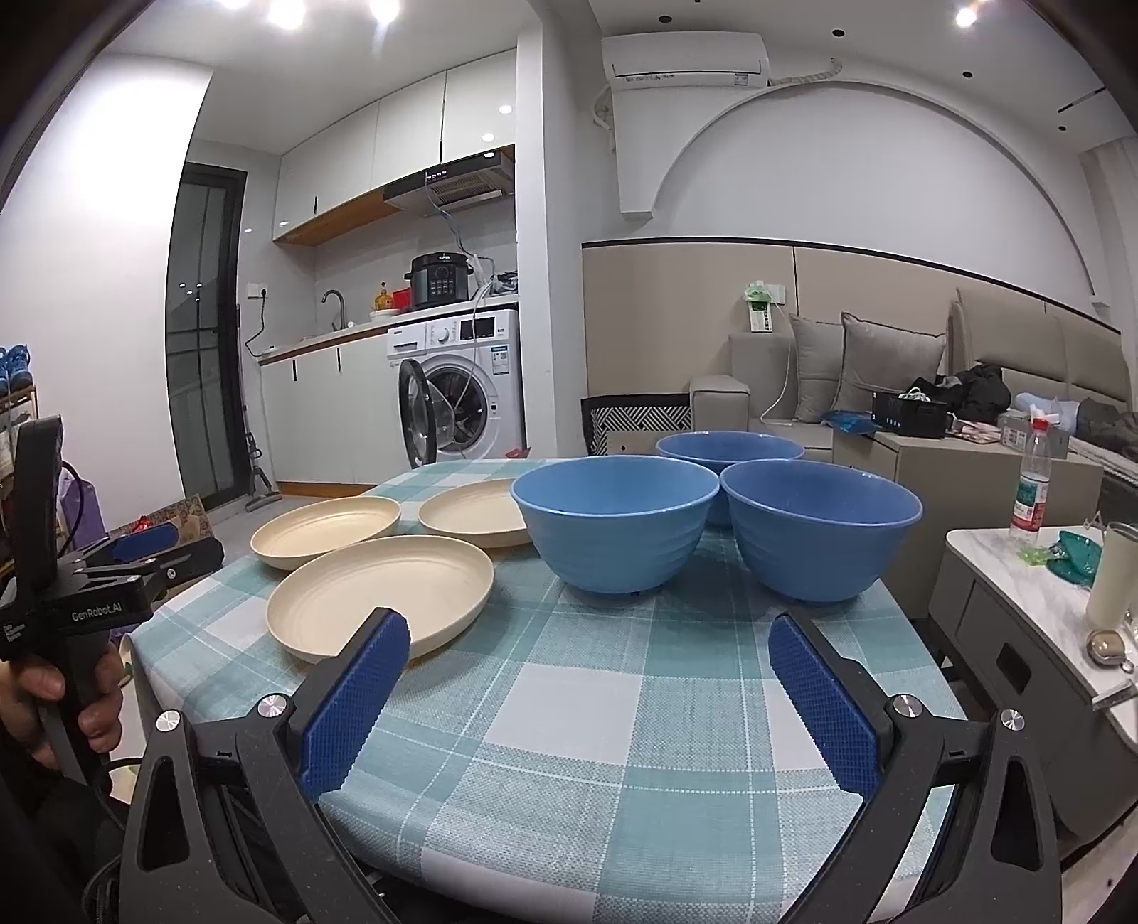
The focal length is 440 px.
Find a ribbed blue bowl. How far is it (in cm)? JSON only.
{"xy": [614, 524], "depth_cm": 27.8}
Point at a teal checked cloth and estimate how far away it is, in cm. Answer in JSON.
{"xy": [587, 758], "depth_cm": 18.8}
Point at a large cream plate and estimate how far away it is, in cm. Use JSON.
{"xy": [480, 514], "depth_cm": 53.0}
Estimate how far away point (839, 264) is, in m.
1.658
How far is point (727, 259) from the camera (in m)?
1.801
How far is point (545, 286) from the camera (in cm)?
153.2
